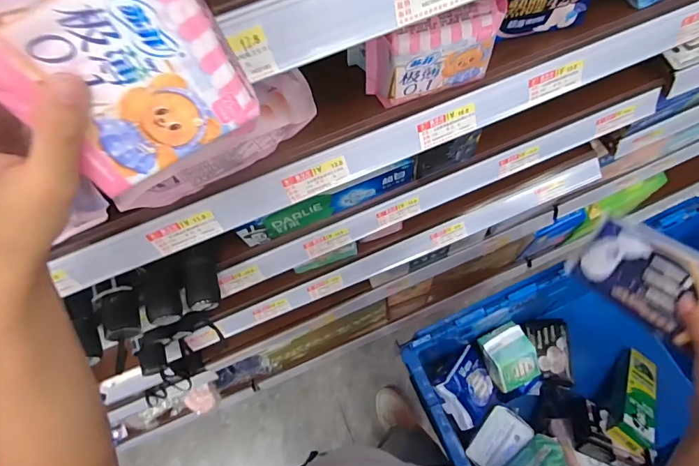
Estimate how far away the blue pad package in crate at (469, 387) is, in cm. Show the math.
Edges: (470, 344), (462, 431)
True size ≈ 16.3 cm
Apparent size = √((470 - 462)² + (431 - 344)²) = 87 px
Focal length ≈ 430 px
Depth = focal length · true size / apparent size = 430 · 16.3 / 87 = 80.6 cm
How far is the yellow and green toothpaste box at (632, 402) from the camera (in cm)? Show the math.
Edges: (635, 349), (630, 453)
True size ≈ 19.3 cm
Apparent size = √((635 - 630)² + (453 - 349)²) = 104 px
Depth = focal length · true size / apparent size = 430 · 19.3 / 104 = 79.8 cm
